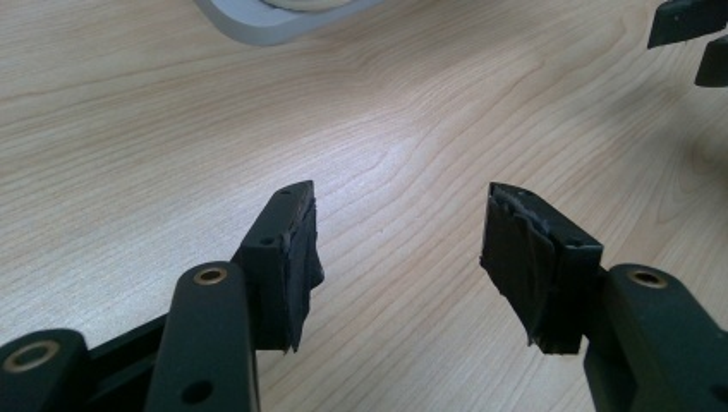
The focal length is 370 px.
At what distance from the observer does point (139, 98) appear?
154 millimetres

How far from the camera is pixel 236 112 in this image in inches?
6.54

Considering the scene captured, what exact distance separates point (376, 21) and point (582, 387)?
0.220 meters

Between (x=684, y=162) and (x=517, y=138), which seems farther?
(x=684, y=162)

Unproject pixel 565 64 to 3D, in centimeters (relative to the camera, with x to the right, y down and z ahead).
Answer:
(14.6, -10.3, 26.9)

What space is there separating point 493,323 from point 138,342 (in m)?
0.147

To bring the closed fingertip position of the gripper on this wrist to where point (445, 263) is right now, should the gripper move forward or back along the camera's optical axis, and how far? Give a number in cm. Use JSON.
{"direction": "forward", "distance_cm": 6.1}

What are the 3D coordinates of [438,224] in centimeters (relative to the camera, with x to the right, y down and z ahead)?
(3.6, 0.9, 18.0)

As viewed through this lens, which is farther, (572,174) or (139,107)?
(572,174)

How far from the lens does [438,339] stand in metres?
0.158

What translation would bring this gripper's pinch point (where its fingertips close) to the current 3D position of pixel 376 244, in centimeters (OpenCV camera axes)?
(-0.4, 1.5, 5.3)

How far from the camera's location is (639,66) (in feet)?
0.998

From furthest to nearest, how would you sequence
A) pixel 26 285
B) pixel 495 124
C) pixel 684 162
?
pixel 684 162 > pixel 495 124 > pixel 26 285

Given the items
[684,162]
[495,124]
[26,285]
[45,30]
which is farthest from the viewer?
[684,162]

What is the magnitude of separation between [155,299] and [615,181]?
263mm

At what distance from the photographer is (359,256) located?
0.160m

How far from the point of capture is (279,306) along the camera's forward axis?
0.074m

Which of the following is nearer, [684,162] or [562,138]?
[562,138]

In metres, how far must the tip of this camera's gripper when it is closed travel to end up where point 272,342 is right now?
0.052

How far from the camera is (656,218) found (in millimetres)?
238

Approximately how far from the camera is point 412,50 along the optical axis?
0.220 meters

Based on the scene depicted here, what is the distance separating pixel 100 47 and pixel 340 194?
0.391ft

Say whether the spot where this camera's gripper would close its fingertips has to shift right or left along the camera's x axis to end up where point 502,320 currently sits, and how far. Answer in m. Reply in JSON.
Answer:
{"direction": "right", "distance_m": 0.054}

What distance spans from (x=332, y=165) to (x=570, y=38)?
0.769 feet

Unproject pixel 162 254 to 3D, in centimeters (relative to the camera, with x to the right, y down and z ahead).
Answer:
(-7.3, 1.8, 13.5)

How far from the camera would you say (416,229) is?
17.5 cm

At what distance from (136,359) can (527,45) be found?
0.943ft
